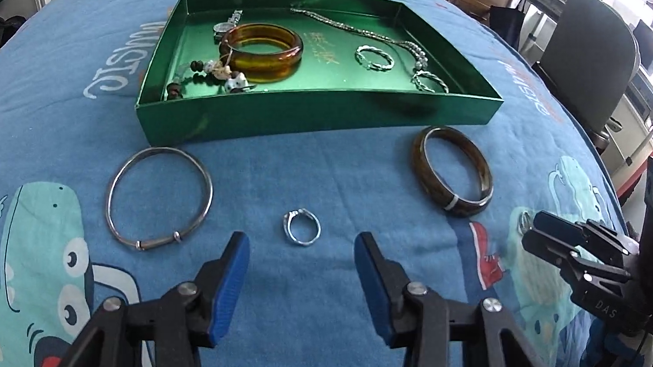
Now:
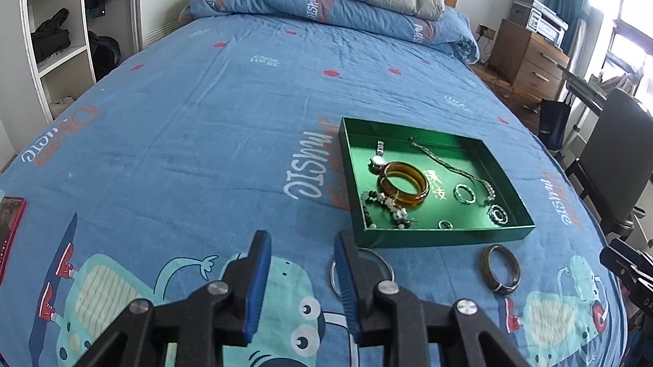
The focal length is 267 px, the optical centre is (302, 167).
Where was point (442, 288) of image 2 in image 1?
[321, 209]
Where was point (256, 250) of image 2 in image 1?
on the gripper
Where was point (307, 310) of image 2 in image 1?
[72, 260]
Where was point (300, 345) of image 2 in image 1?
[69, 318]
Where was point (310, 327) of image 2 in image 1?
[75, 289]
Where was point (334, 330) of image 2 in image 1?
[106, 296]
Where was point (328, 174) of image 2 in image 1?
[148, 59]
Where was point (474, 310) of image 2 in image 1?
on the gripper
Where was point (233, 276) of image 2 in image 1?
on the gripper
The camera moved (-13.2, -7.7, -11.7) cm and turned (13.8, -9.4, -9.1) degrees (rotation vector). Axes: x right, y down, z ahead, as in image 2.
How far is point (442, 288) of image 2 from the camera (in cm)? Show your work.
In image 1: (321, 209)
Lens distortion: too large to triangulate
Depth ≈ 25.3 cm
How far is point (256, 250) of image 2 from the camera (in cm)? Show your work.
In image 1: it moves with the camera, so can't triangulate
Depth ≈ 10.2 cm
